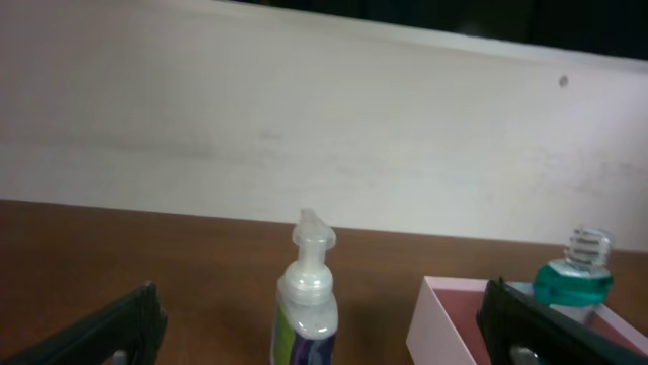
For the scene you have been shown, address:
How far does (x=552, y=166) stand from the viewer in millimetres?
661

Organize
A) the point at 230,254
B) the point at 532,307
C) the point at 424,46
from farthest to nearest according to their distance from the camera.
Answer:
the point at 424,46 → the point at 230,254 → the point at 532,307

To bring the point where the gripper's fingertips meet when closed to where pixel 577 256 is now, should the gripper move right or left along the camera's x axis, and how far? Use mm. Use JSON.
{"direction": "right", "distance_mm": 250}

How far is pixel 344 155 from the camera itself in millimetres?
621

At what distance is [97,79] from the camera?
54.9 cm

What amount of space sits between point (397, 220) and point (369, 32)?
35.8 cm

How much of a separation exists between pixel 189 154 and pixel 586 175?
0.793 meters

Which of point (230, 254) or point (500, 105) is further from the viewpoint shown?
point (500, 105)

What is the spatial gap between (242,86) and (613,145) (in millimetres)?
736

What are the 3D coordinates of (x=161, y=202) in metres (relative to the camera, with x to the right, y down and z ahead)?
(-0.312, 0.036, 0.624)

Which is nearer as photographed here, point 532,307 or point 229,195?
point 532,307

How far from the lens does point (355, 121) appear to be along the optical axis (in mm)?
602

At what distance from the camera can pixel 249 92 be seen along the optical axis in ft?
1.878

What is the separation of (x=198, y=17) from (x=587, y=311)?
2.138 ft

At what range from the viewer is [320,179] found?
0.632 meters

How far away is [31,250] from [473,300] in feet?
1.955

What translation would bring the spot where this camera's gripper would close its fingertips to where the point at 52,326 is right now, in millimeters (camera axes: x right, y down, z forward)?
(-289, 118, 250)

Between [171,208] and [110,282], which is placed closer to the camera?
[110,282]

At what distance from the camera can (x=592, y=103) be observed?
2.052ft

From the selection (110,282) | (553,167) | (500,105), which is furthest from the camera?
(553,167)

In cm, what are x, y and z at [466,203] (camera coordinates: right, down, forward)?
(28.9, 4.0, 67.2)

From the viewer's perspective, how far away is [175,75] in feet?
1.822

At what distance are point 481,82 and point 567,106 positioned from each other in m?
0.185

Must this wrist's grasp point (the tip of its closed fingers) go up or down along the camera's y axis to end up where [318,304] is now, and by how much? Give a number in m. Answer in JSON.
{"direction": "down", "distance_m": 0.064}

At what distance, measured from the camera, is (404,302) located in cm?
46.1

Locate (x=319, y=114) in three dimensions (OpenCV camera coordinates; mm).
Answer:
(-10, -125, 593)

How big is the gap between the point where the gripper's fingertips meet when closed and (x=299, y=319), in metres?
0.181
